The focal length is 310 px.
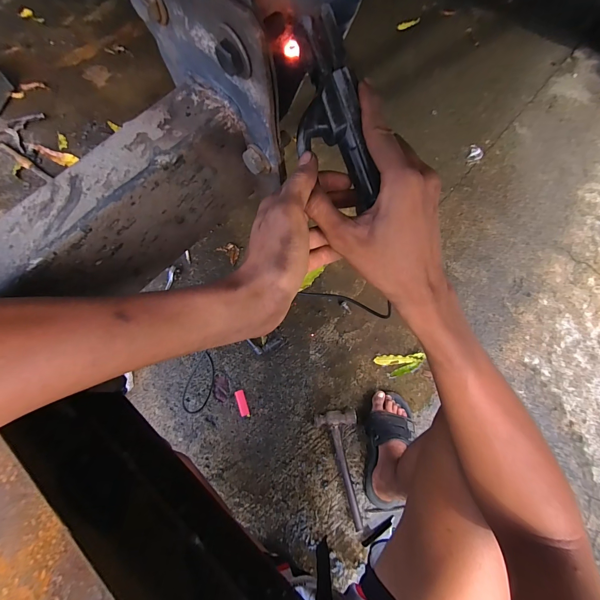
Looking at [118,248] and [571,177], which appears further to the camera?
[571,177]

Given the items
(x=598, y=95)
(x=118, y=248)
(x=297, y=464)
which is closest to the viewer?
(x=118, y=248)

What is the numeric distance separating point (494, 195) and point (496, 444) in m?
1.089

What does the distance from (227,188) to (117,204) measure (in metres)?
0.098

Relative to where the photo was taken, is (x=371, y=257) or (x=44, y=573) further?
(x=371, y=257)

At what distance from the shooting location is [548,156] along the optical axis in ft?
3.727

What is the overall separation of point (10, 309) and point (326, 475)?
0.785 metres

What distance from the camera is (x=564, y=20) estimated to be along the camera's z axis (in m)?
1.450

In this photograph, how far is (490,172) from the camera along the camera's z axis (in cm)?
111.0

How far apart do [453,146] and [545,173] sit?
0.333 m

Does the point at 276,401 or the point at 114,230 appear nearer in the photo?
the point at 114,230

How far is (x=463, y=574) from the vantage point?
1.046ft

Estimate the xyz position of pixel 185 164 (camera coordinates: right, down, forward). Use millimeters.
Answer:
(-84, -100, 226)

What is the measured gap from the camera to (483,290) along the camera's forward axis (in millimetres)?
949

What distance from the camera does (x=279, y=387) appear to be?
840mm

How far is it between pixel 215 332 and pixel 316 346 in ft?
2.322

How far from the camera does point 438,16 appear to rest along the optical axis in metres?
1.420

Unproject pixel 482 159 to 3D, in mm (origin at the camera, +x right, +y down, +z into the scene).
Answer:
(669, -517, 1129)

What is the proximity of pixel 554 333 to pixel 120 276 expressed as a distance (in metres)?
1.099

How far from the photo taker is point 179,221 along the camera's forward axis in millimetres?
262

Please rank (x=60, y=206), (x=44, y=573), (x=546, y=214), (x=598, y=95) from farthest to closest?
1. (x=598, y=95)
2. (x=546, y=214)
3. (x=60, y=206)
4. (x=44, y=573)

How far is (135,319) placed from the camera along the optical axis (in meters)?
0.169

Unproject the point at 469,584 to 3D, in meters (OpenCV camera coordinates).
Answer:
(0.174, 0.292, 0.316)
